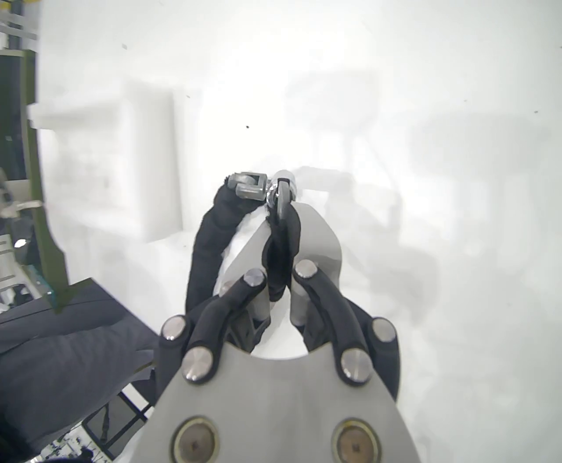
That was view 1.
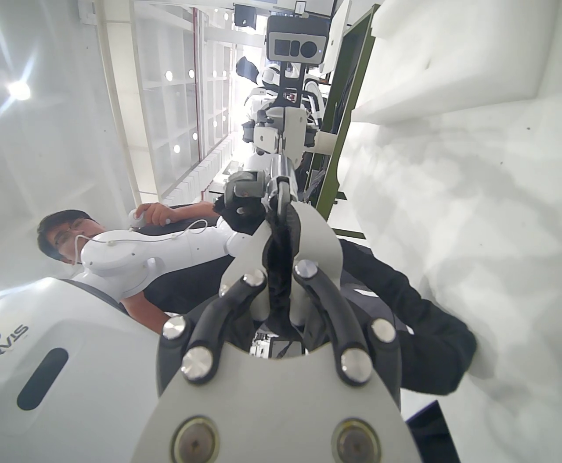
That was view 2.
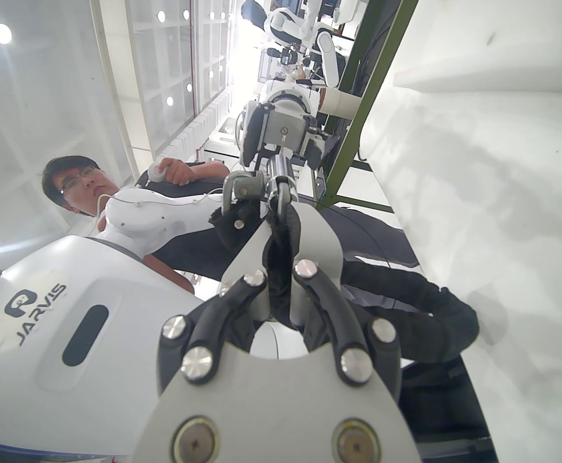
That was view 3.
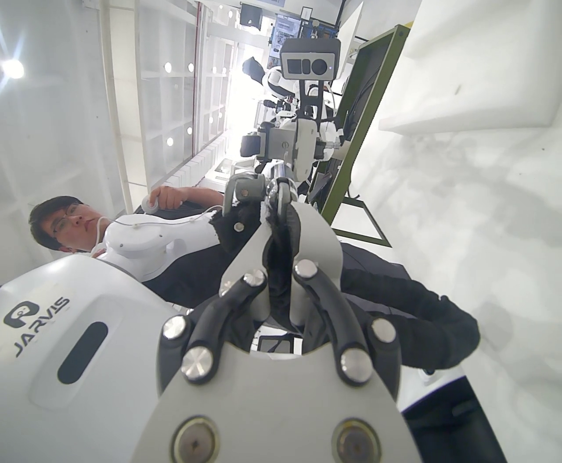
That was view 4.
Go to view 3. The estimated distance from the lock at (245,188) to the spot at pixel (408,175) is 30 cm.
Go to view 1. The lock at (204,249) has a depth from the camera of 23 cm.
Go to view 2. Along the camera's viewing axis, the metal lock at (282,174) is 13 cm out.
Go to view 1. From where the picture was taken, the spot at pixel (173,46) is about 20 cm away.
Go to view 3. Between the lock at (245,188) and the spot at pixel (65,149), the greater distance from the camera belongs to the spot at pixel (65,149).
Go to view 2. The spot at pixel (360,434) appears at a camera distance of 4 cm.
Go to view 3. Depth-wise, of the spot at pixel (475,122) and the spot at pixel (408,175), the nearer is the spot at pixel (475,122).
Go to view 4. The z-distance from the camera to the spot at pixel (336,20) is 391 cm.
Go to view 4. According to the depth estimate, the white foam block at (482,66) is 22 cm from the camera.
